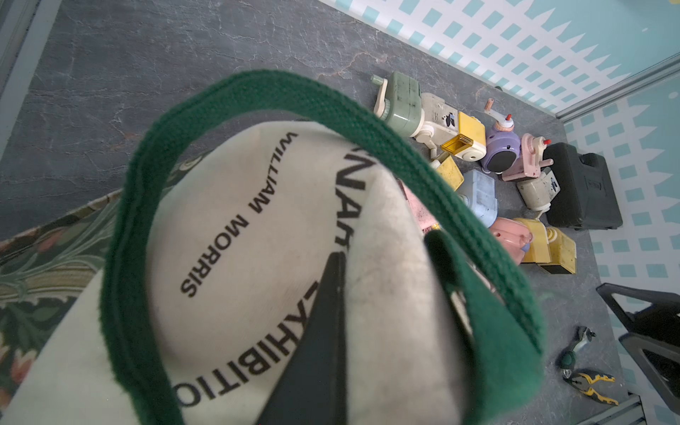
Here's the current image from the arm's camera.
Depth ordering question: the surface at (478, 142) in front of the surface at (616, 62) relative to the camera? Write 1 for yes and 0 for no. 1
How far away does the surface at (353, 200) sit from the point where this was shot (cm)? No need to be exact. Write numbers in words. ten centimetres
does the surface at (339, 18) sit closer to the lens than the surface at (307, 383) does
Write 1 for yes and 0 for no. 0
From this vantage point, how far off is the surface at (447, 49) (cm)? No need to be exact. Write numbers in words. fifty-four centimetres
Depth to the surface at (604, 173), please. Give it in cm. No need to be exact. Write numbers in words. sixty-five centimetres
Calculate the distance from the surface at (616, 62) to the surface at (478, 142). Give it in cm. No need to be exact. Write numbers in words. fifty-two centimetres
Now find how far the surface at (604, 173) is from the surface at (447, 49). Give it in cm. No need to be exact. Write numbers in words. fifty-six centimetres
